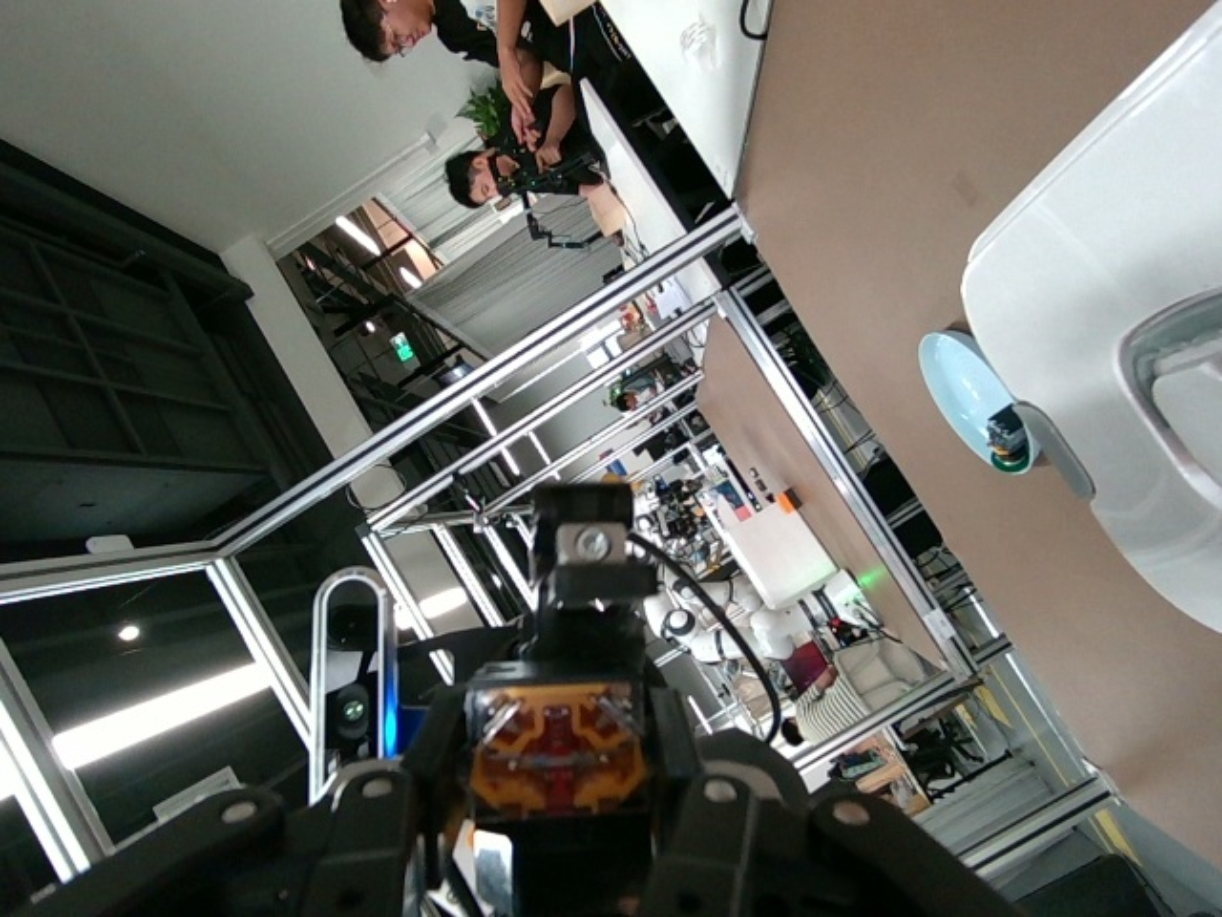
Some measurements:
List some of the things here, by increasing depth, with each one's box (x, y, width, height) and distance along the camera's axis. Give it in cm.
1. light blue bowl: [918, 331, 121, 143], 82.5 cm
2. aluminum frame: [0, 640, 115, 243], 85.6 cm
3. aluminum frame: [0, 543, 218, 63], 104.8 cm
4. aluminum frame: [220, 206, 523, 348], 131.7 cm
5. aluminum frame: [957, 776, 162, 103], 132.0 cm
6. aluminum frame: [206, 558, 107, 189], 137.3 cm

